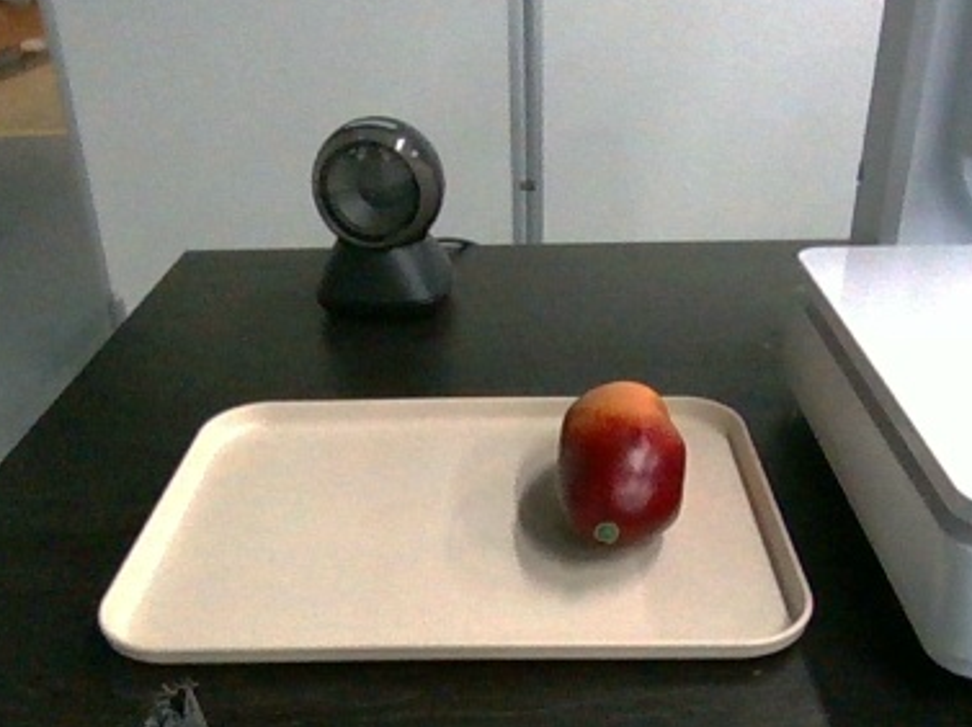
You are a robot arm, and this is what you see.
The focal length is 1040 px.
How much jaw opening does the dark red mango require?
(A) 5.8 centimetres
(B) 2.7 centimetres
(A)
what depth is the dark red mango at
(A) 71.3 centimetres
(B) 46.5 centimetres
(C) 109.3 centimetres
(B)
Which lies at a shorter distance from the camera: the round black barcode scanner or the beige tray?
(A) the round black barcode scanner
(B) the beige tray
(B)
